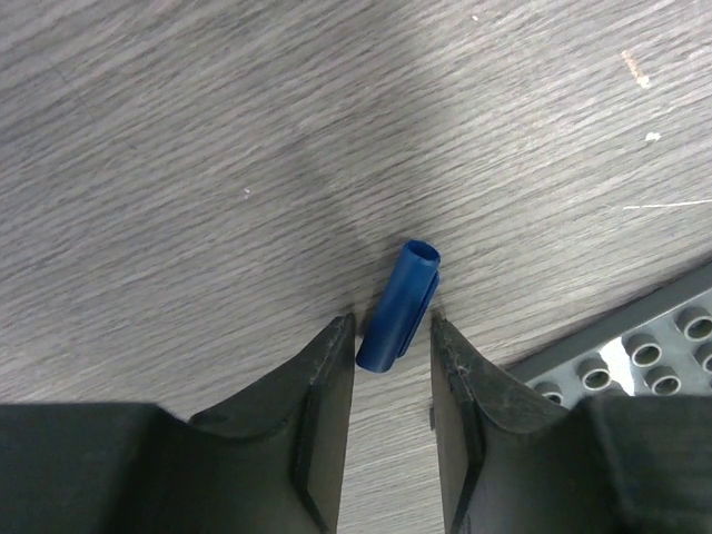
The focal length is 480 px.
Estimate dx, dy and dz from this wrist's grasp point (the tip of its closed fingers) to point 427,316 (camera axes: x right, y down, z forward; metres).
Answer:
(0.011, -0.004, -0.002)

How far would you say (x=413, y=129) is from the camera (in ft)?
0.389

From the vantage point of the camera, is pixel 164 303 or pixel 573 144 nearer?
pixel 573 144

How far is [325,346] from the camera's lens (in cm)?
11.6

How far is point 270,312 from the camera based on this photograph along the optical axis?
0.151 m

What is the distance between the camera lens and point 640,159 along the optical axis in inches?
4.61

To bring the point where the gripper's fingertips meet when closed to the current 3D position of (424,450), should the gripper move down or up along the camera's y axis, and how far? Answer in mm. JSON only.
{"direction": "down", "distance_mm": 50}

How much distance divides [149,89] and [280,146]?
0.033 meters

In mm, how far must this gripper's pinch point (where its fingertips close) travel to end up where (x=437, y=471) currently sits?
74

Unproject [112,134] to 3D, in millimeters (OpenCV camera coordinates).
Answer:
(-60, -33, 125)

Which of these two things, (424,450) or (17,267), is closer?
(17,267)

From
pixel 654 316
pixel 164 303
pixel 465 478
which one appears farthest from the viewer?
pixel 164 303

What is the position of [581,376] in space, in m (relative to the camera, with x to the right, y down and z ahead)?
(0.069, 0.033, 0.140)

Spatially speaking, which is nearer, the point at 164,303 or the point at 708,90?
the point at 708,90

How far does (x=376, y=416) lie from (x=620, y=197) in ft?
0.352

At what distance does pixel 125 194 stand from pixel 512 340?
0.120 meters

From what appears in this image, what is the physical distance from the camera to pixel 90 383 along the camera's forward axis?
0.562 ft

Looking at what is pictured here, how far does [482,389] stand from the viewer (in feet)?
0.281

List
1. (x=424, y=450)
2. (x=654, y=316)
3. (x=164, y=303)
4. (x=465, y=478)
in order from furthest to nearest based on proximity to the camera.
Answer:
(x=424, y=450)
(x=164, y=303)
(x=654, y=316)
(x=465, y=478)

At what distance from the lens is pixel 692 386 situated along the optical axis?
14.2 centimetres

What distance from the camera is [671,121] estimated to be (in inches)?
4.40

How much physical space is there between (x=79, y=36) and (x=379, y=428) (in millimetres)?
145

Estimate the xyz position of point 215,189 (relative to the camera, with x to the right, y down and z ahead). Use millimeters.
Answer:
(-37, -20, 131)

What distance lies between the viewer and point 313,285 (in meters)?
0.144

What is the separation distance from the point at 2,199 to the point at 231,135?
0.067 metres

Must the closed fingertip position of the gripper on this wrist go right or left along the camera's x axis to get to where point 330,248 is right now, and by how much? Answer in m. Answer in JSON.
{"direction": "left", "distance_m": 0.018}

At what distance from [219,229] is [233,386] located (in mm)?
60
